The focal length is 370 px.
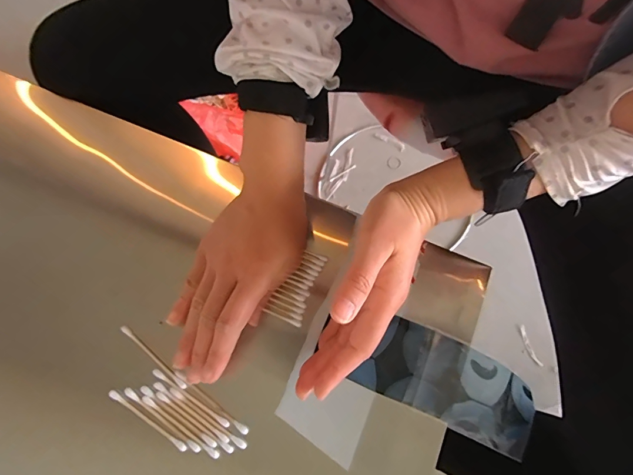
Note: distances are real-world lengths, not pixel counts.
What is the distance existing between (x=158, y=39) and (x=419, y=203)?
0.36 meters

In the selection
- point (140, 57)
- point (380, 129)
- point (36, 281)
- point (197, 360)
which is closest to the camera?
point (197, 360)

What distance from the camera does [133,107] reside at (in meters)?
0.46

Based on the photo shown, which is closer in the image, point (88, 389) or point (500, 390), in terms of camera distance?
point (500, 390)

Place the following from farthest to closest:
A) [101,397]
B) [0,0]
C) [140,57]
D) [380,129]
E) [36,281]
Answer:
[0,0] > [380,129] > [101,397] > [36,281] > [140,57]

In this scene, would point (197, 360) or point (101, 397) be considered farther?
point (101, 397)

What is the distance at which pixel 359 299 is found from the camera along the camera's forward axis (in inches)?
8.98

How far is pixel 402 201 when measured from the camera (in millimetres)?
258

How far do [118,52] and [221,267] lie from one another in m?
0.29

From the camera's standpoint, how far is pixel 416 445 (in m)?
0.28

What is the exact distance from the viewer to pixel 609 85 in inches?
9.10

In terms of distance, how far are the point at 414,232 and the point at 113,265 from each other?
0.46 meters

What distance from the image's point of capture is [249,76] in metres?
0.28

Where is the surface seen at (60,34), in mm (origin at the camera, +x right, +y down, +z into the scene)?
(-250, -198, 366)

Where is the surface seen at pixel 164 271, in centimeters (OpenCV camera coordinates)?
(-23.6, 5.2, 58.4)

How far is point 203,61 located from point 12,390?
19.21 inches

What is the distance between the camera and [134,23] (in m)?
0.39

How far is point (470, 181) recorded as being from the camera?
0.26 metres

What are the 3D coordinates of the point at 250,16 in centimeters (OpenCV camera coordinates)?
(-4.6, -15.4, 26.1)

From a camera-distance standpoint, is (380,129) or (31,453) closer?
(31,453)

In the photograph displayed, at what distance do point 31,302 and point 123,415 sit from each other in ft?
0.66

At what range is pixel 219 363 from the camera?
0.27 m

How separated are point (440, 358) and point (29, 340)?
1.694ft
